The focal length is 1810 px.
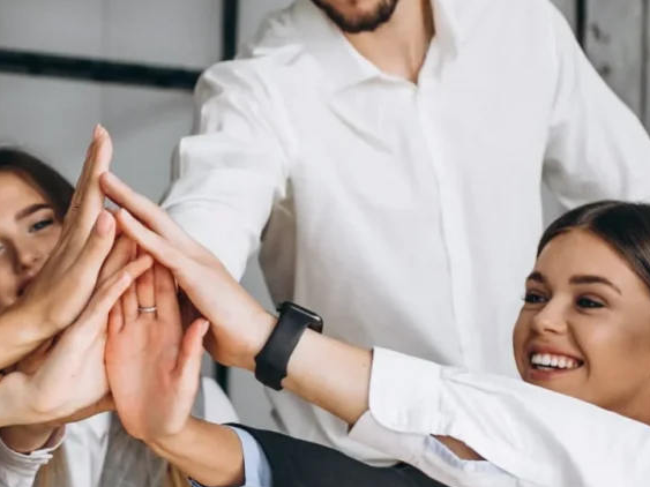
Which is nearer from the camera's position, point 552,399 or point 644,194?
point 552,399

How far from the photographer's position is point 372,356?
65.0 inches

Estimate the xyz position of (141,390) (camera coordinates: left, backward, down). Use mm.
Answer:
(188, -1851, 151)

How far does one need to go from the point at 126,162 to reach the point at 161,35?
1.06 feet

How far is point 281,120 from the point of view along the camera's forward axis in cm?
251

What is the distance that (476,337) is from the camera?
8.76 ft

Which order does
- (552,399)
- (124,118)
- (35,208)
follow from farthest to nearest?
(124,118) → (35,208) → (552,399)

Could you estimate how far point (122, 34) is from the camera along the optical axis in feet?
13.9

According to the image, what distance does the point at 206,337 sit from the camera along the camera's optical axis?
73.2 inches

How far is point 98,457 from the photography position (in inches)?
94.1

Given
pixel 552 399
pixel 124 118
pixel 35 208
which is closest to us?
pixel 552 399

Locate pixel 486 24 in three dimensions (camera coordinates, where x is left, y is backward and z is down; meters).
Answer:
(-0.23, -2.70, -0.32)

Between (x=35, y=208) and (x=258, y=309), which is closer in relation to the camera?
(x=258, y=309)

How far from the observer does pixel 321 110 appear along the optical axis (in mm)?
2571

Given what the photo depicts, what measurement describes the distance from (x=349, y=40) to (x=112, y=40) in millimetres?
1698

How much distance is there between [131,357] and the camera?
1857 mm

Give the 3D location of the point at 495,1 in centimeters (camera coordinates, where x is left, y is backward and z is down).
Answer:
(-25, -272, -35)

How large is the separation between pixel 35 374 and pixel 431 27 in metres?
1.10

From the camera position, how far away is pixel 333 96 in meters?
2.59

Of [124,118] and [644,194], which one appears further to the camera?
[124,118]

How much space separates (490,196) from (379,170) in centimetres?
18

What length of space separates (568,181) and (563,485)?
127 centimetres

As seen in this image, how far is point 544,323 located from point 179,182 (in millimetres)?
497
